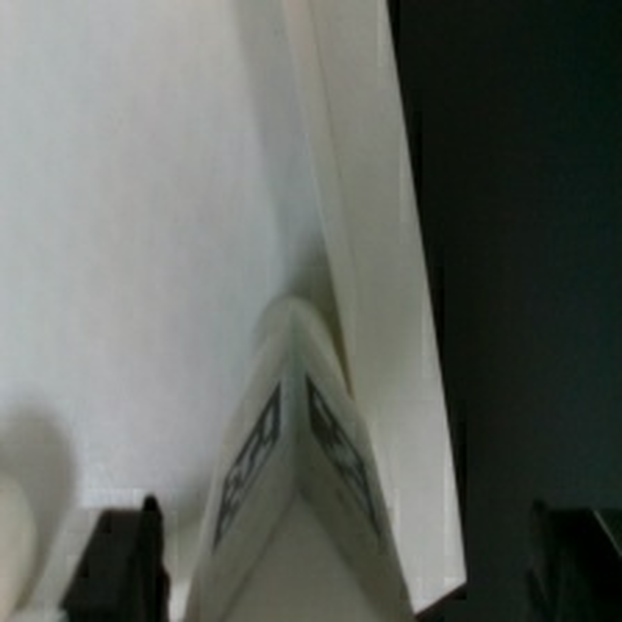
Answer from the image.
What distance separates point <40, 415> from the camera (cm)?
Estimated at 15.6 centimeters.

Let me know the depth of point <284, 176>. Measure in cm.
I'd say 15.1 centimeters.

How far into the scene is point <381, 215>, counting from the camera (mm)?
Roughly 128 millimeters.

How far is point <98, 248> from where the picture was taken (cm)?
It's about 15.1 centimeters away.

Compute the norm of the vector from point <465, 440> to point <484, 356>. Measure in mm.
Somewhere around 20 millimeters.

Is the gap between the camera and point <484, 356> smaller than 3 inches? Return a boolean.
False

